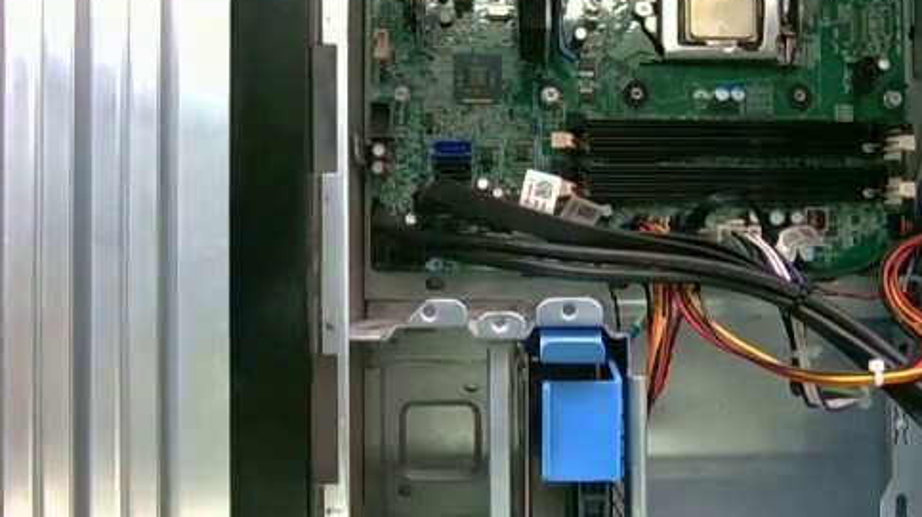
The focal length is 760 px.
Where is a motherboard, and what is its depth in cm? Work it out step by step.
Pixel: (636, 18)
Opposite edges: (371, 43), (903, 43)
Span in the image = 903 − 371 = 532 px
Physical span ≈ 24.4 cm
Depth = focal length × physical span ÷ span in the image = 760 × 24.4 ÷ 532 = 34.9 cm
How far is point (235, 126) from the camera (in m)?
0.177
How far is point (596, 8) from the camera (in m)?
0.339
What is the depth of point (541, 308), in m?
0.196
